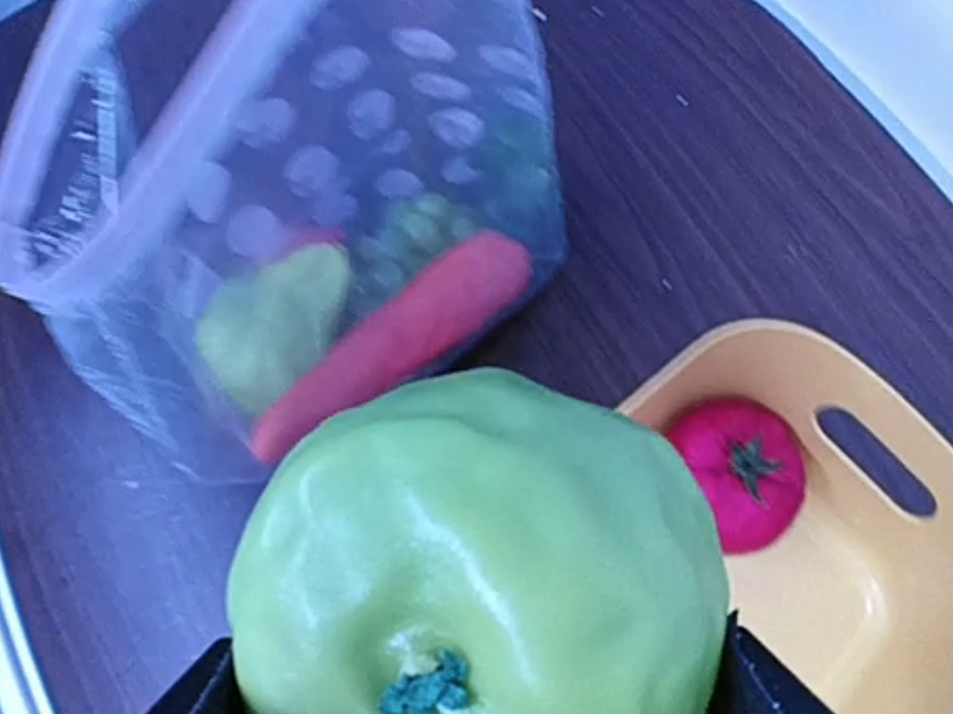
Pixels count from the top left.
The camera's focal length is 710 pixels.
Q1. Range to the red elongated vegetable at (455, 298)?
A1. approx. 35.7 centimetres

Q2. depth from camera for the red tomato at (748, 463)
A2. approx. 31.5 centimetres

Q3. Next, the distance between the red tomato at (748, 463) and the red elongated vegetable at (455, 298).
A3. approx. 16.6 centimetres

